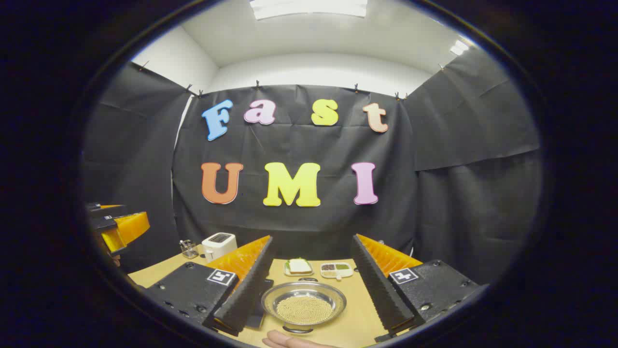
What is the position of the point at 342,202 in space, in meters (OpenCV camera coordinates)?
(0.201, 0.174, 0.934)

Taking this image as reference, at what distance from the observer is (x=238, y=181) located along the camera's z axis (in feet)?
3.068

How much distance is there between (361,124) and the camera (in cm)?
102.0

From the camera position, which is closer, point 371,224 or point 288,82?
point 371,224

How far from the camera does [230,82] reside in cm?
148.9

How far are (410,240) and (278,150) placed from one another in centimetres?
120.2

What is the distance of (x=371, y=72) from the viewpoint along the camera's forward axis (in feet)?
4.899

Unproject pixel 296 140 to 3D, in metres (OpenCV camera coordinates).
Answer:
(-0.090, -0.278, 0.991)

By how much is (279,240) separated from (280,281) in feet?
1.179

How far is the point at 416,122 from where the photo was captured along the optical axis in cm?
92.0

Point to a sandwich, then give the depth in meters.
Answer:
[299, 267], 0.655 meters

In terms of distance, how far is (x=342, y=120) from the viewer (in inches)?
40.35

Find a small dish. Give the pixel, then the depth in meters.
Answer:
(336, 268), 0.665 meters

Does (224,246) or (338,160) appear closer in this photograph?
(224,246)

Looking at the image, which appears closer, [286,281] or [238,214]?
[286,281]

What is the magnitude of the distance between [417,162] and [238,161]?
1.251 meters

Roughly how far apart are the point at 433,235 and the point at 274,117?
4.559 feet

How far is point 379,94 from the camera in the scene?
108.0cm

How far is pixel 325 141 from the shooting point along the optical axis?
0.995 m

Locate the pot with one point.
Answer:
(303, 303)
